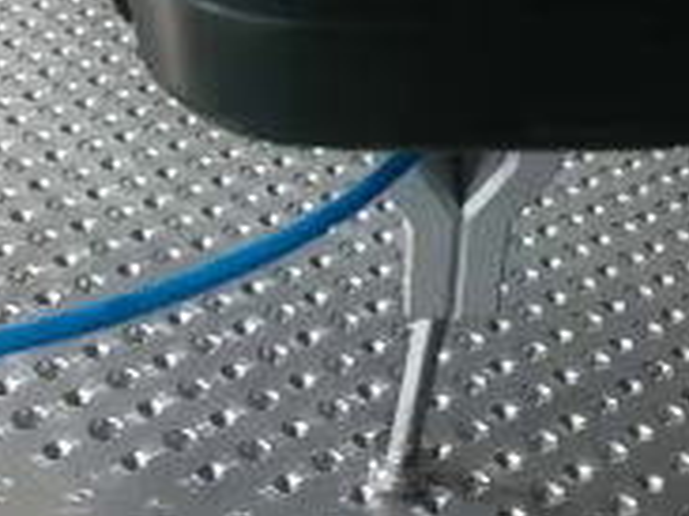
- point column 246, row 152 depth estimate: 0.431 metres
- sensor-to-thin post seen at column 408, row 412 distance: 0.291 metres
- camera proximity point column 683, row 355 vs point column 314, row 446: point column 314, row 446
